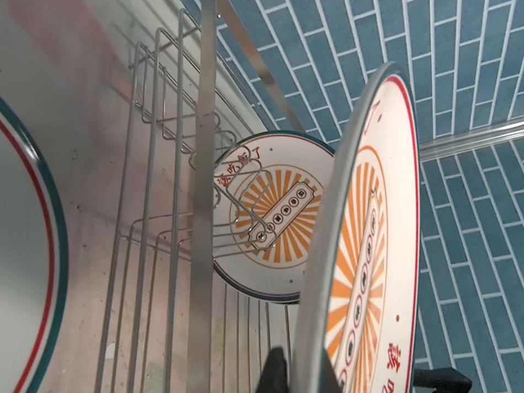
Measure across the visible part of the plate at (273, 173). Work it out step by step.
True size ≈ 17.2 cm
Opposite edges: (241, 291), (283, 131)
Size in the image = √((283 − 241)² + (291 − 131)²) = 165 px
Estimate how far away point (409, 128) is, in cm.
19.5
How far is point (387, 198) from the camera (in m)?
0.183
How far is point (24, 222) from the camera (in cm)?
20.8
